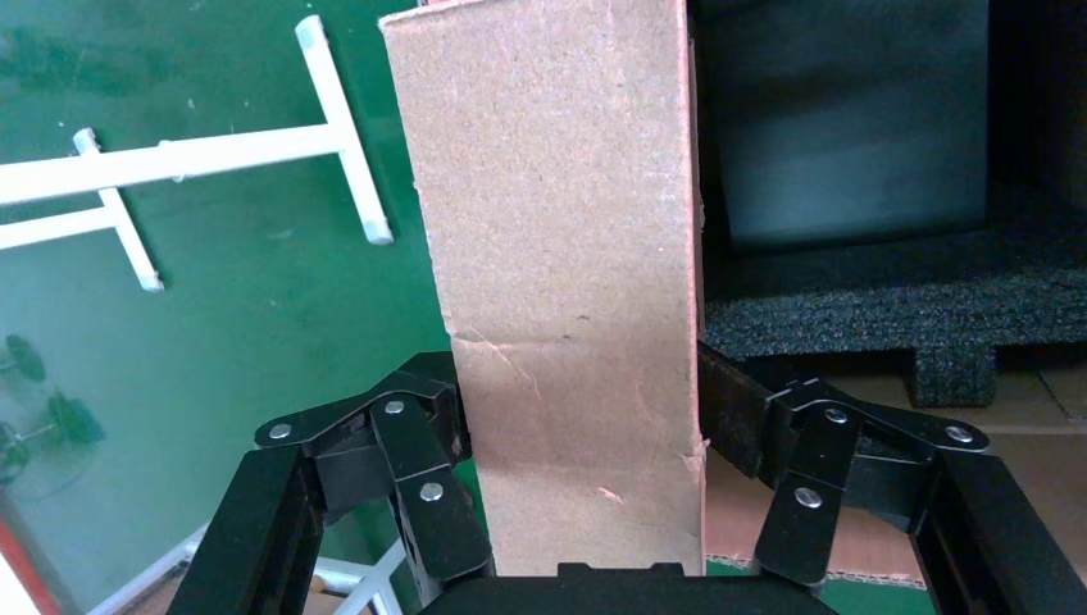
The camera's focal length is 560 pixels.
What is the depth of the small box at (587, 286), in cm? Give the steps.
Real size: about 5.7 cm
Endpoints: (439, 297), (697, 279)
Apparent size = sqrt((697 - 439)^2 + (297 - 279)^2) = 259 px
Depth = focal length * real size / apparent size = 560 * 5.7 / 259 = 12.3 cm
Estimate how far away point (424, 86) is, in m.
0.11
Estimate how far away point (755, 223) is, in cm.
43.1
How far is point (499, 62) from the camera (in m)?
0.11
